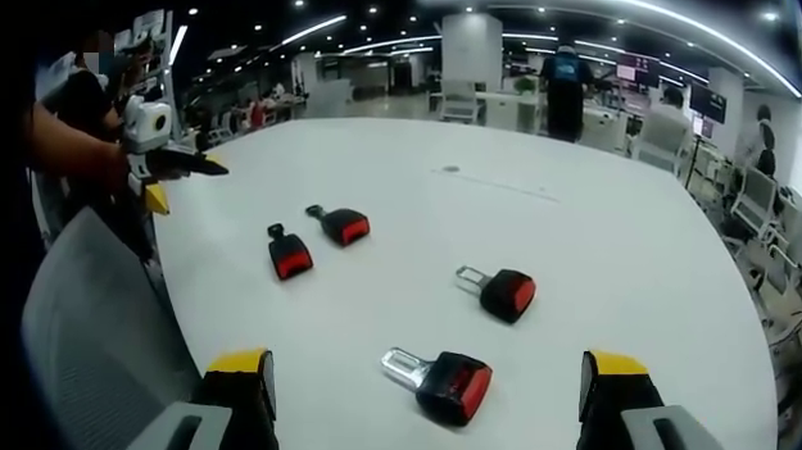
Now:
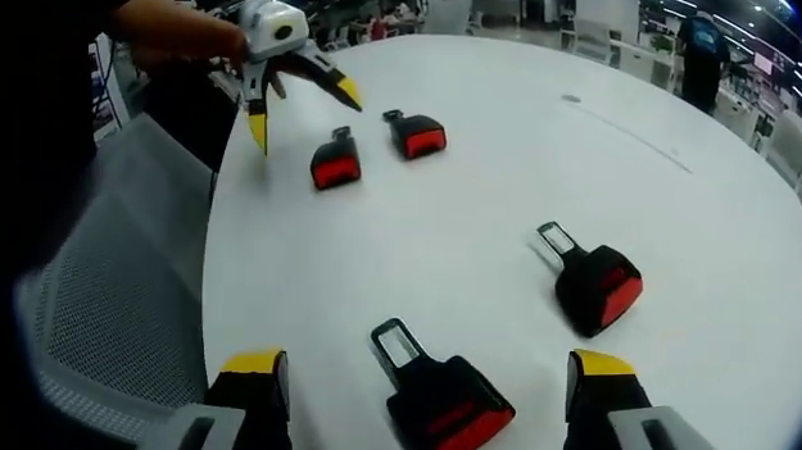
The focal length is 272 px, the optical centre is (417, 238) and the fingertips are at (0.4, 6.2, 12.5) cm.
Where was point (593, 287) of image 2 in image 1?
[503, 292]
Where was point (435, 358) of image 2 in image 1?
[429, 360]
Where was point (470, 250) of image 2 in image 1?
[416, 298]
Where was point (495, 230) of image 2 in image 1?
[427, 281]
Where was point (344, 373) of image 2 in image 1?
[374, 394]
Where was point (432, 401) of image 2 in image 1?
[443, 381]
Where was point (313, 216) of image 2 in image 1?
[288, 300]
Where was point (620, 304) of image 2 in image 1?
[524, 298]
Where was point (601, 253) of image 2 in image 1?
[502, 274]
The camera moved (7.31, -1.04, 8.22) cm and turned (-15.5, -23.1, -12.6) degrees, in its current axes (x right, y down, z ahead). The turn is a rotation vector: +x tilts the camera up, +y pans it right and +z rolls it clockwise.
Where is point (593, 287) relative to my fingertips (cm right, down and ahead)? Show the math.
Match in image 1: (503, 292)
Lens distortion: too large to triangulate
Depth by eye ≈ 13.9 cm
Right of the camera ≈ 10.8 cm
Down from the camera ≈ 3.1 cm
Offset = (right, down, depth) − fingertips = (10.8, 3.1, 13.9) − (0.4, 6.2, 12.5) = (10.4, -3.1, 1.4) cm
Would closing now pinch that exact spot? no
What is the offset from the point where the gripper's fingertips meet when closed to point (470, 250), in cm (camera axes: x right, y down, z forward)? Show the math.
Match in image 1: (416, 298)
Lens distortion: small
Corrected for the turn = (416, 298) rotated by (15.5, 23.1, 12.6) degrees = (524, 236)
Disparity in x = 524 − 470 = 54 px
Pixels from centre = 524 − 417 = 107 px
Depth = (focal length × move right − pixels from centre × move ahead) / disparity = (272 × 7.31 − 107 × 8.22) / 54 = (1988.32 − 879.54) / 54 = 1108.78 / 54 = 20.5 cm
Right of the camera = (x − centre x) × depth / focal length = (470 − 417) × 20.5 / 272 = 4.0 cm
Down from the camera = (y − centre y) × depth / focal length = (250 − 238) × 20.5 / 272 = 0.9 cm
Offset = (right, down, depth) − fingertips = (4.0, 0.9, 20.5) − (0.4, 6.2, 12.5) = (3.6, -5.3, 8.0) cm
Would closing now pinch that exact spot? no
